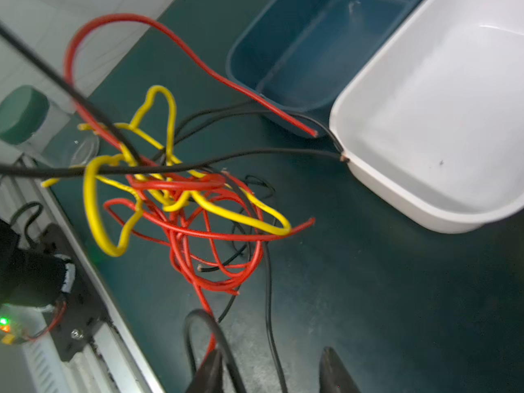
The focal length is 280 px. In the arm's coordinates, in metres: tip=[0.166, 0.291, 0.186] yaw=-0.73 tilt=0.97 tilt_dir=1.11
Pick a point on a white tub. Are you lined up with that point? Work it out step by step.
White tub: pixel (479, 96)
Where the gripper would land if it went straight down: (339, 353)
Error right in the image ≈ 0.161 m
Error up in the image ≈ 0.216 m
Image right, in the arm's axes = (cos(yaw), sin(yaw)) = (cos(-0.73), sin(-0.73)) = (0.745, -0.667)
Image up, in the arm's axes = (-sin(yaw), cos(yaw)) = (0.667, 0.745)
Move = error right × image right + error up × image up = 0.161 × (0.745, -0.667) + 0.216 × (0.667, 0.745) = (0.264, 0.054) m
New position = tip + move = (0.166, 0.291) + (0.264, 0.054) = (0.430, 0.345) m
Length of the move = √(0.264² + 0.054²) = 0.269 m
Lined up (within 0.02 m)? 0.269 ≥ 0.02, so no
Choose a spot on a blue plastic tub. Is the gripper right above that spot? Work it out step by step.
Blue plastic tub: pixel (321, 28)
Where the gripper would land if it went straight down: (339, 353)
Error right in the image ≈ 0.018 m (as if seen from straight overhead; perspective puts the point's pixel left of the landing spot)
Error up in the image ≈ 0.380 m
Image right, in the arm's axes = (cos(yaw), sin(yaw)) = (cos(-0.73), sin(-0.73)) = (0.745, -0.667)
Image up, in the arm's axes = (-sin(yaw), cos(yaw)) = (0.667, 0.745)
Move = error right × image right + error up × image up = 0.018 × (0.745, -0.667) + 0.380 × (0.667, 0.745) = (0.267, 0.271) m
New position = tip + move = (0.166, 0.291) + (0.267, 0.271) = (0.433, 0.562) m
Length of the move = √(0.267² + 0.271²) = 0.380 m
Lined up (within 0.02 m)? 0.380 ≥ 0.02, so no
